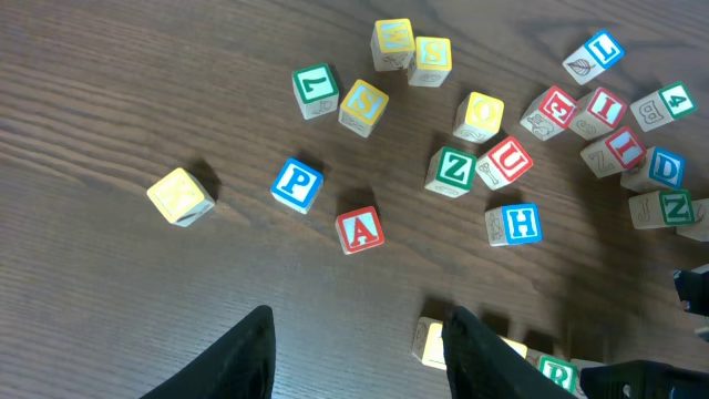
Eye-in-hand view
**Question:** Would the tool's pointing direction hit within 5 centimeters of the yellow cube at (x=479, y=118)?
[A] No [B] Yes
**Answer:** [A]

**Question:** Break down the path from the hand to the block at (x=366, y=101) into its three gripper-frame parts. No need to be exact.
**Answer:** Right: 1 centimeter, up: 2 centimeters, forward: 22 centimeters.

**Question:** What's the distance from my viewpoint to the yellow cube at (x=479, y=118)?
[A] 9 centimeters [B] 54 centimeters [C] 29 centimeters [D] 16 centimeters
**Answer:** [C]

